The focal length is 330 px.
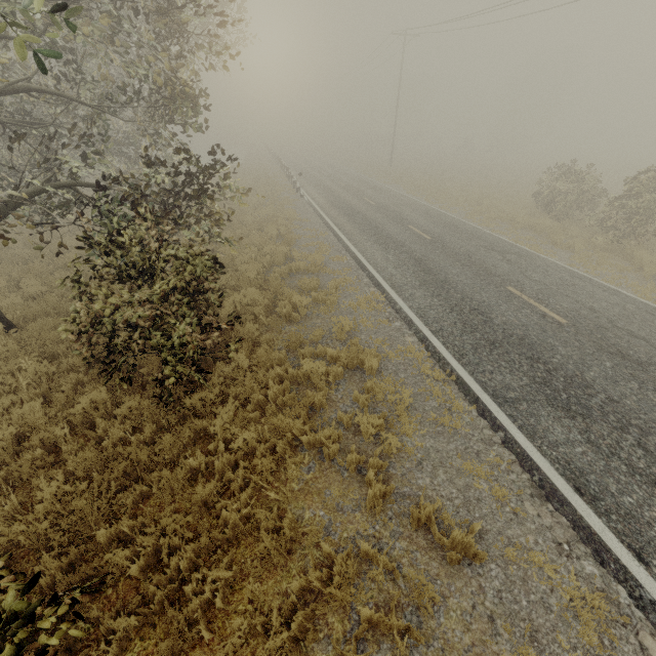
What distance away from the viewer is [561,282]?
35.4 feet

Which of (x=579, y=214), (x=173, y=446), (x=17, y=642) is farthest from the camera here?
(x=579, y=214)

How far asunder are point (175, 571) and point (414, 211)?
19.4 m

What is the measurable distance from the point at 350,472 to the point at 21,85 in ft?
33.9

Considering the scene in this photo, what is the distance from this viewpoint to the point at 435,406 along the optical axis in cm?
635

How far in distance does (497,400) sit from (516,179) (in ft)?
98.9

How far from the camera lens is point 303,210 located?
20.4 m

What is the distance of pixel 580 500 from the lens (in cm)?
461

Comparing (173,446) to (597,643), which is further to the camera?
(173,446)

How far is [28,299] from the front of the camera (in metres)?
10.2

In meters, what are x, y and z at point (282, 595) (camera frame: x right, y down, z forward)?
(-0.55, 3.21, 3.95)

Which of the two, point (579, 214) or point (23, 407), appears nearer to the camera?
point (23, 407)

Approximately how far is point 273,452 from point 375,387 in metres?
2.28

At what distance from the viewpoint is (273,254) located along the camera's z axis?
41.6ft

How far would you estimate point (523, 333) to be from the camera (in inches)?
318

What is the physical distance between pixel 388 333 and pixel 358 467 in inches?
160

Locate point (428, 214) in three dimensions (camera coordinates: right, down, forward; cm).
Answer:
(575, -645, 1869)

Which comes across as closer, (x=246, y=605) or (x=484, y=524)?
(x=246, y=605)

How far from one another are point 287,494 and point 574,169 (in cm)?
2162

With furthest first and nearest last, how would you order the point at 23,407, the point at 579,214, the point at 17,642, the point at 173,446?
1. the point at 579,214
2. the point at 23,407
3. the point at 173,446
4. the point at 17,642

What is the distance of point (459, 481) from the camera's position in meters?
5.03

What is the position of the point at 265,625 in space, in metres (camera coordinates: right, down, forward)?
(-0.68, 3.24, 3.57)

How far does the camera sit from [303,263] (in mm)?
11906
